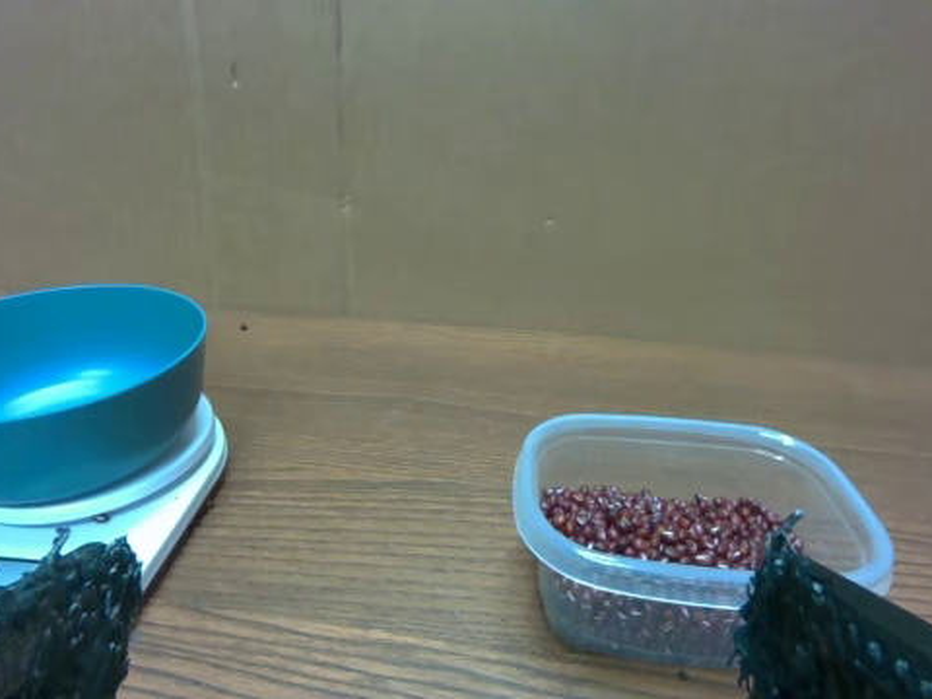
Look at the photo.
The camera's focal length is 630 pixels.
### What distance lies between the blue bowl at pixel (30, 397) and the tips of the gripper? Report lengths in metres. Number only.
0.399

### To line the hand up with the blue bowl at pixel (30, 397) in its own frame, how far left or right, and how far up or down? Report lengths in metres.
left: 0.266, down: 0.122

